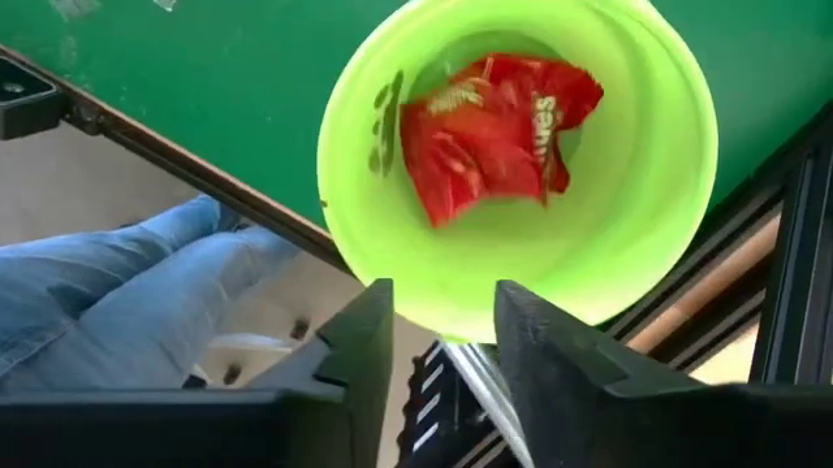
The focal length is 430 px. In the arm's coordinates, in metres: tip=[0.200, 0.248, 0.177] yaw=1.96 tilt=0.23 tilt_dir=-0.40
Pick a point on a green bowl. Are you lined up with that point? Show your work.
Green bowl: at (677, 155)
Going straight down, the gripper lands at: (476, 142)
Gap right in the image ≈ 0.076 m
Gap up in the image ≈ 0.015 m, ignoring height (the point only appears below the landing spot because of the viewpoint)
Image right, in the arm's axes = (cos(yaw), sin(yaw)) = (cos(1.96), sin(1.96)) = (-0.379, 0.925)
Image up, in the arm's axes = (-sin(yaw), cos(yaw)) = (-0.925, -0.379)
Move = gap right × image right + gap up × image up = 0.076 × (-0.379, 0.925) + 0.015 × (-0.925, -0.379) = (-0.043, 0.065) m
Target = tip + move = (0.200, 0.248) + (-0.043, 0.065) = (0.157, 0.313) m
Distance to move = √((-0.043)² + 0.065²) = 0.078 m
Lined up (within 0.02 m)? 0.078 ≥ 0.02, so no
